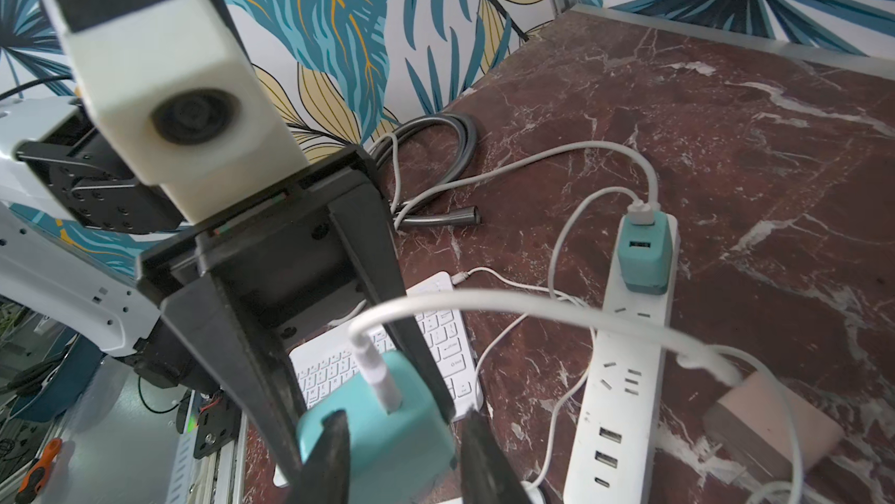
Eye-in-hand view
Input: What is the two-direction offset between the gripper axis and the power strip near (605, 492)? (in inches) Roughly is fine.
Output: right: 5 in, down: 6 in
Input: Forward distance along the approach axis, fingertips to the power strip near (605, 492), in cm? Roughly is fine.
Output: roughly 7 cm
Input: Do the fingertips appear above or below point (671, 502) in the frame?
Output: above
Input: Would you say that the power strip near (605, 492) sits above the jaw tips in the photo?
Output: no
